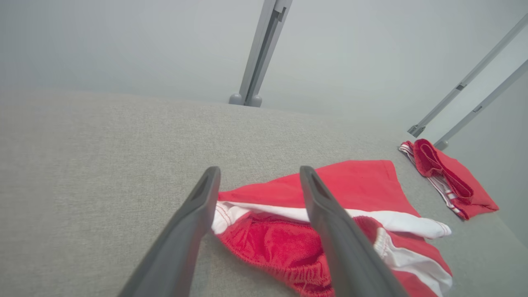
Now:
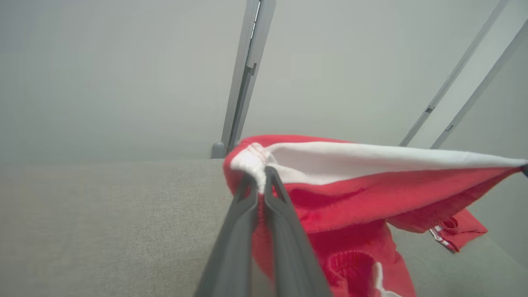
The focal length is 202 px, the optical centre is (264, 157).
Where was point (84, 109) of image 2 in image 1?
[104, 42]
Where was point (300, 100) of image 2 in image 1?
[326, 57]
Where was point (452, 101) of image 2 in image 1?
[487, 80]
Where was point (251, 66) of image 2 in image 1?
[280, 10]
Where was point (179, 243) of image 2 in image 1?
[201, 168]
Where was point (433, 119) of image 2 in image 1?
[462, 98]
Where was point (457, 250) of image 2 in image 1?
[467, 218]
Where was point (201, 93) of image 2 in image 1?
[223, 37]
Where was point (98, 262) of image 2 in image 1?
[125, 173]
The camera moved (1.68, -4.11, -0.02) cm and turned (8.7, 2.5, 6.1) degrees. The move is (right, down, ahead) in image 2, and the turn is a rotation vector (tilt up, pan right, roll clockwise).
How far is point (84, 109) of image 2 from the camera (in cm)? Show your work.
In image 1: (104, 42)
Lens distortion: too large to triangulate
Estimated depth ≈ 46.9 cm
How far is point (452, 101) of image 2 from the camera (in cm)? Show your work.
In image 1: (487, 80)
Lens distortion: too large to triangulate
Estimated depth ≈ 96.5 cm
